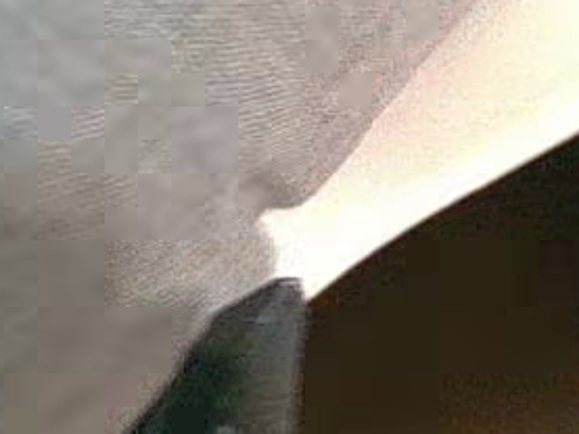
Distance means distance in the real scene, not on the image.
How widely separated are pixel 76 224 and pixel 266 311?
0.047m

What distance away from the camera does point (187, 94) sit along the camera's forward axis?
0.154 m

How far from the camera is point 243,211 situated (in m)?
0.171

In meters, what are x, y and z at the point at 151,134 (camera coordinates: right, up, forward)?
(-0.023, 0.014, 0.150)

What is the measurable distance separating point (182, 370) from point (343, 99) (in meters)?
0.102

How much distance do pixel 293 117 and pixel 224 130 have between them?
18 mm

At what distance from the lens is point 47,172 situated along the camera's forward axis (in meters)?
0.137

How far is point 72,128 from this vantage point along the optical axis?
0.139 metres

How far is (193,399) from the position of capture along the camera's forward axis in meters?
0.088

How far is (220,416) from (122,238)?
0.067 meters

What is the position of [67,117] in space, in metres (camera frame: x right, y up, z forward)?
(-0.034, 0.016, 0.139)

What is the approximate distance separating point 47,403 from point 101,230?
0.029 metres

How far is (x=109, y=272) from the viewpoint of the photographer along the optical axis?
0.147 meters

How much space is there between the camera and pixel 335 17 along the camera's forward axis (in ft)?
0.565

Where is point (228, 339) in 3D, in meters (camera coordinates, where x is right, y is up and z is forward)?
(-0.007, -0.014, 0.100)

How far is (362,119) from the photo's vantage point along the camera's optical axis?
7.69 inches

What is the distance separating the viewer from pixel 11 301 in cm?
13.8
